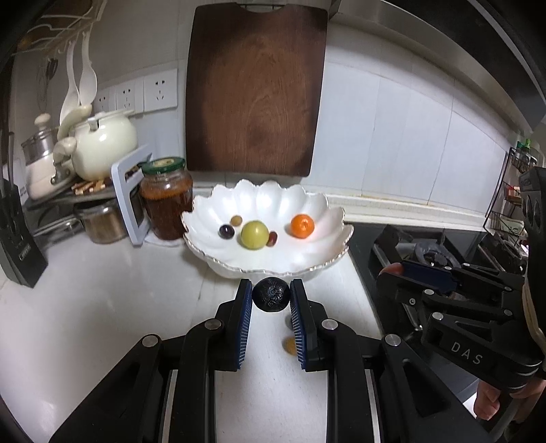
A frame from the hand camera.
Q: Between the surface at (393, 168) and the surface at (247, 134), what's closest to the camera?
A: The surface at (247, 134)
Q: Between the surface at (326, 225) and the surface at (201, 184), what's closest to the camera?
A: The surface at (326, 225)
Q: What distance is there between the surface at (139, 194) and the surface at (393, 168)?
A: 58.2 cm
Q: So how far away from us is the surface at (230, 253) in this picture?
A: 34.8 cm
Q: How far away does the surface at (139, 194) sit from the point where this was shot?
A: 33.0 cm
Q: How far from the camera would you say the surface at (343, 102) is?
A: 37.1 cm
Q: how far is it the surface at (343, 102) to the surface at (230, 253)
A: 38.7 cm
